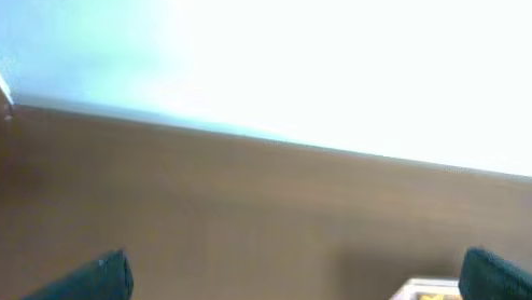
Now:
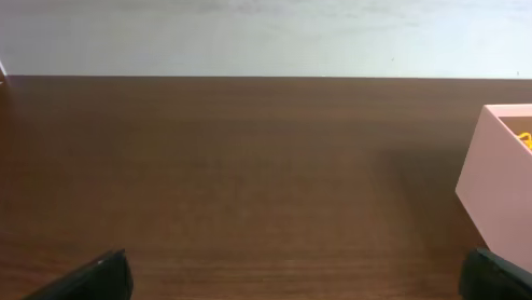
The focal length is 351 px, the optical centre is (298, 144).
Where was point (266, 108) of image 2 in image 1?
[249, 182]
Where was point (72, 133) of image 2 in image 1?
[81, 198]
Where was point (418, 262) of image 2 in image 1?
out of view
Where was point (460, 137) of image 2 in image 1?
[404, 241]
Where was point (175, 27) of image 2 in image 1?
[172, 86]
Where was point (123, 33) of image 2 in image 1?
[123, 84]
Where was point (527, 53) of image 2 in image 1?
[490, 146]
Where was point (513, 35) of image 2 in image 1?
[480, 132]
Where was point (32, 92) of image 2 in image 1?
[40, 130]
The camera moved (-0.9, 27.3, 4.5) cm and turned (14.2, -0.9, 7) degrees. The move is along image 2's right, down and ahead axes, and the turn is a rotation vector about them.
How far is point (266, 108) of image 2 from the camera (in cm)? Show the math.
In image 1: (249, 182)
Lens distortion: small
Without the rotation = (249, 182) rotated by (-14.2, 0.9, -7) degrees = (263, 280)
Disparity in y = 280 - 108 = 172 px
Pixels from centre = 280 - 144 = 136 px
Depth = (focal length * move down - pixels from centre * move ahead) / disparity = (351 * 27.3 - 136 * 4.5) / 172 = (9582.3 - 612) / 172 = 8970.3 / 172 = 52.2 cm
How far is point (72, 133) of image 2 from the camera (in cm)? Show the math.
In image 1: (81, 198)
Lens distortion: small
Without the rotation = (81, 198) rotated by (-14.2, 0.9, -7) degrees = (85, 320)
Disparity in y = 320 - 133 = 187 px
Pixels from centre = 320 - 144 = 176 px
Depth = (focal length * move down - pixels from centre * move ahead) / disparity = (351 * 27.3 - 176 * 4.5) / 187 = (9582.3 - 792) / 187 = 8790.3 / 187 = 47.0 cm
